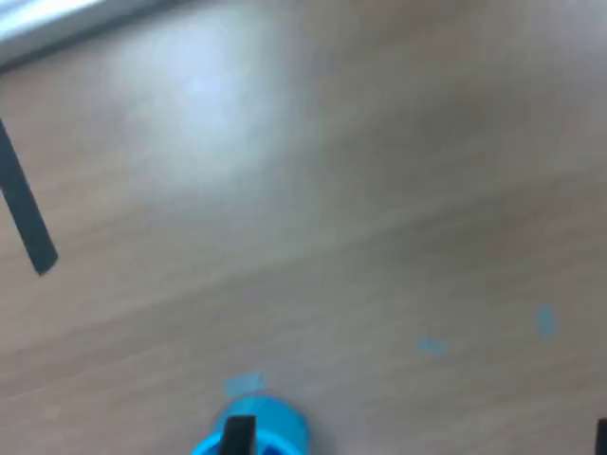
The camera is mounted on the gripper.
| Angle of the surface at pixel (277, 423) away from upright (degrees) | 6 |
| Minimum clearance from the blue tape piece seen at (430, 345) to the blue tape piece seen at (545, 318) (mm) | 75 |
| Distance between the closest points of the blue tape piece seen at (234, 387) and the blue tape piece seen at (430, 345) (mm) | 132 |
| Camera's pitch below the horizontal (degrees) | 79 |
